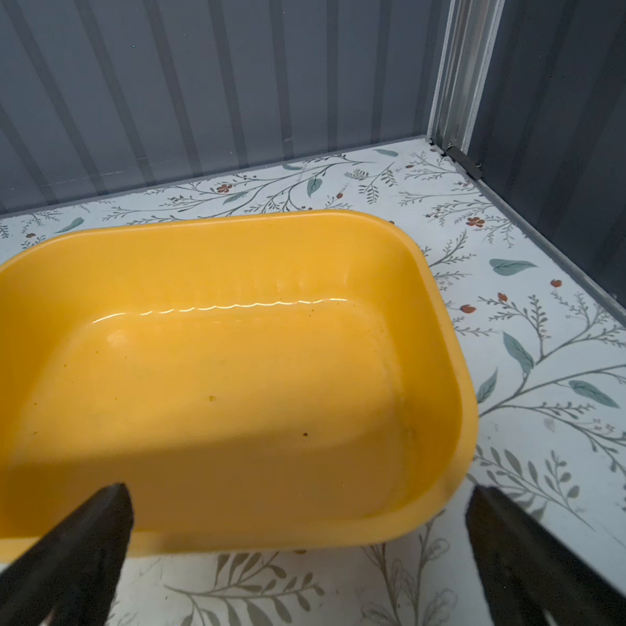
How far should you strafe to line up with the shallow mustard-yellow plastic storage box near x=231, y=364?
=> 49 millimeters left
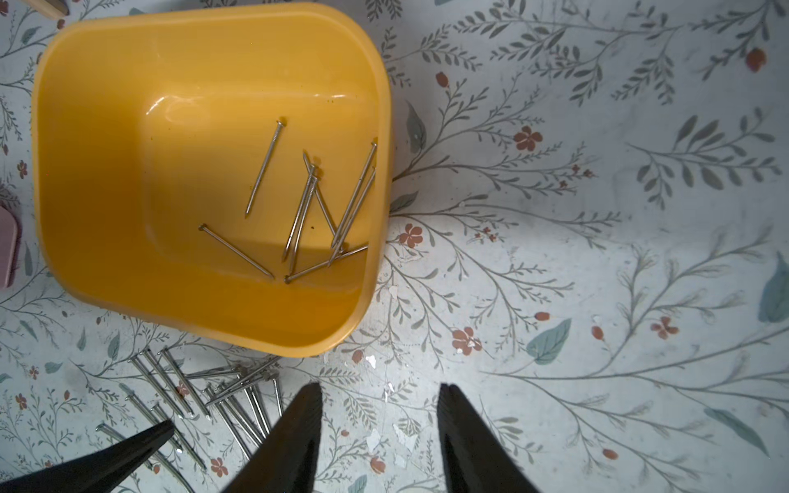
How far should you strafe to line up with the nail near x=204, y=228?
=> 151 millimeters left
